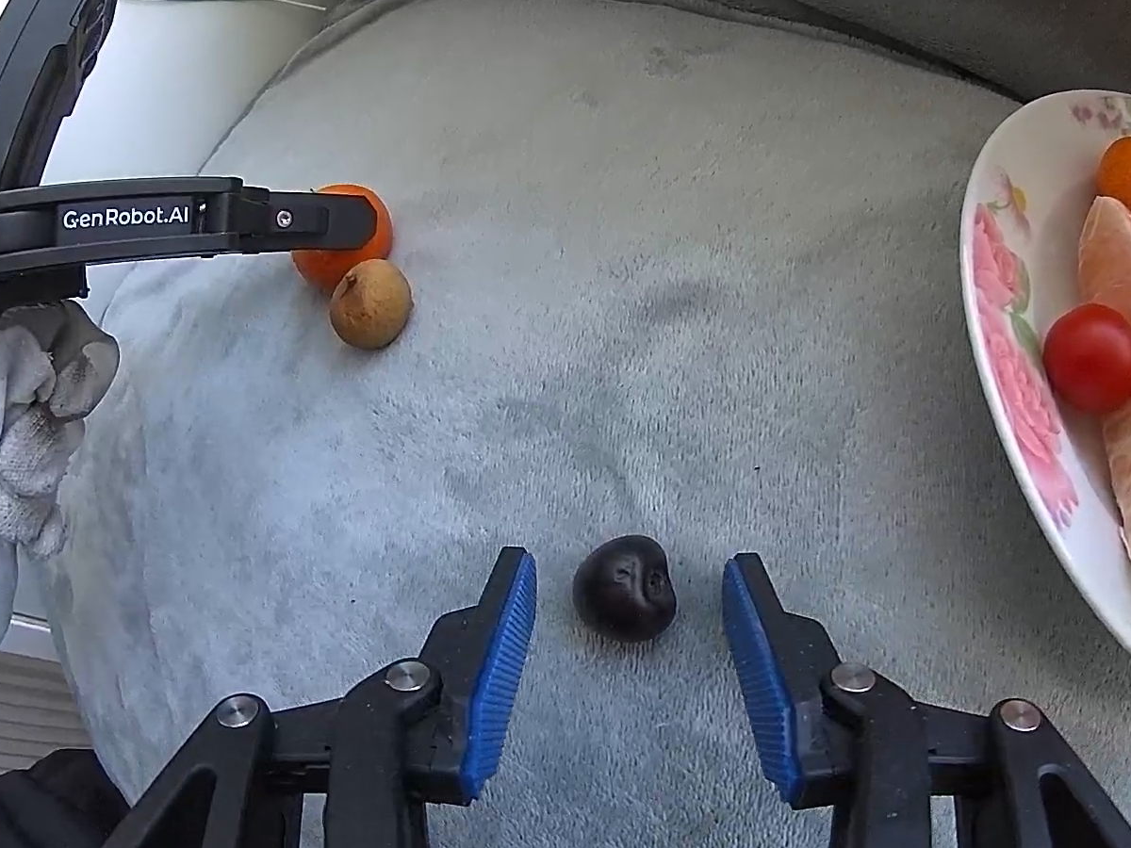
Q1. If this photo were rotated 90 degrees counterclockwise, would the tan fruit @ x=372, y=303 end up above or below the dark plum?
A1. Below.

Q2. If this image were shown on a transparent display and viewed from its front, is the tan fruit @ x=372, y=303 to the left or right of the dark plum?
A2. Left.

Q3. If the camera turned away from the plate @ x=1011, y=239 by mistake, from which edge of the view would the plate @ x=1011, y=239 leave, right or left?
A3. Right.

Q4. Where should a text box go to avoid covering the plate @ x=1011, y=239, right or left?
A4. Left.

